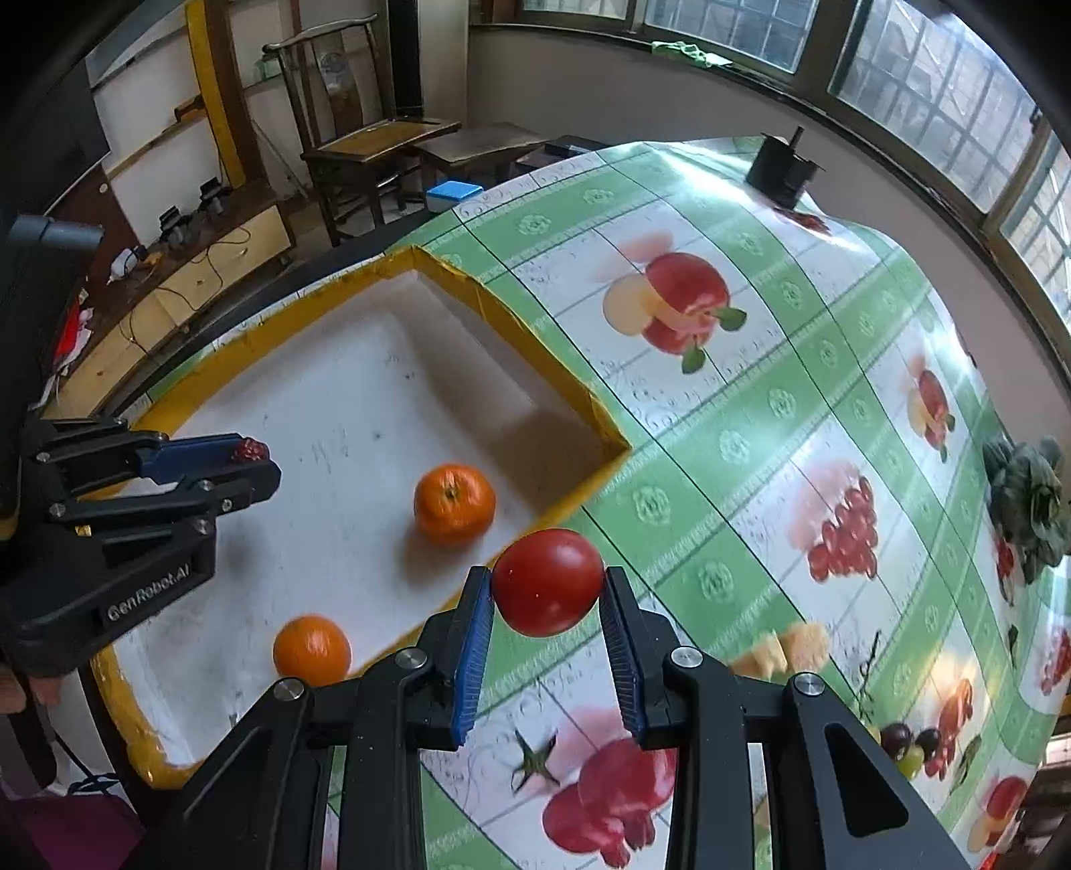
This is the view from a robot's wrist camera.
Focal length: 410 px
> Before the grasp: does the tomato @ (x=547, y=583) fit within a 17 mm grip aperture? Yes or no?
No
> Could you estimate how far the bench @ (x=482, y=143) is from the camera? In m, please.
0.94 m
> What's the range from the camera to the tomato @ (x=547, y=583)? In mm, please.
107 mm
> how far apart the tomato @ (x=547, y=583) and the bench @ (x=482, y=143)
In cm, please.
133 cm
